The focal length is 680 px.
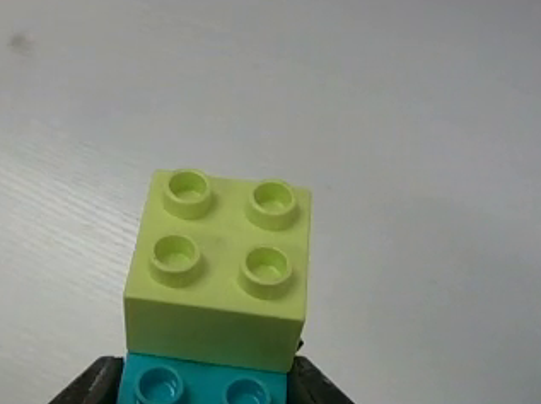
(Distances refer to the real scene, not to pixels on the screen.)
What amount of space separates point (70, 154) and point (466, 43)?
22.3 cm

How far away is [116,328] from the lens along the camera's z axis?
0.325 meters

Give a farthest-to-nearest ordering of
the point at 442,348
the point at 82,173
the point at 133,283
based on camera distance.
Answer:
the point at 82,173, the point at 442,348, the point at 133,283

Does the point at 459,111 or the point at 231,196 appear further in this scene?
the point at 459,111

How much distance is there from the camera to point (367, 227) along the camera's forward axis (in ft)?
1.134

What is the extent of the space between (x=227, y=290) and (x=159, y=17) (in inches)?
12.22

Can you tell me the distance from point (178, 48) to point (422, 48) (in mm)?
134

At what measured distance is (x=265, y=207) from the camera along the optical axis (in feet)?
0.423

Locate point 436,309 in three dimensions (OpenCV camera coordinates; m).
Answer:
(0.079, 0.052, 0.329)

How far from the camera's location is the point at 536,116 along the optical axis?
0.370m

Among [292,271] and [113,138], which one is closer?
[292,271]

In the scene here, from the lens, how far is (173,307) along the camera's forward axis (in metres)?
0.114

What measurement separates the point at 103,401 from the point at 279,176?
249 mm

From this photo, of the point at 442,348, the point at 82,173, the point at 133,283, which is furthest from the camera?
the point at 82,173

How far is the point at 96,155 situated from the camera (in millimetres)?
362

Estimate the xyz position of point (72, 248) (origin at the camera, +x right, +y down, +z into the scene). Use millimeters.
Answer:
(-103, 24, 341)

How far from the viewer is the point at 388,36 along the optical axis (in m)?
0.389

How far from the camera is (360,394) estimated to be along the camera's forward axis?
12.33 inches

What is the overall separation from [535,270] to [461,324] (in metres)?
0.046

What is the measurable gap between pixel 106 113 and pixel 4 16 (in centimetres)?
9.5

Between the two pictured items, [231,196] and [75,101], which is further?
[75,101]

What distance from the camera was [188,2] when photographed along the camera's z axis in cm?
40.0

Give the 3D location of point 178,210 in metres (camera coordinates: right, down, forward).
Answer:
(-0.017, 0.002, 0.123)
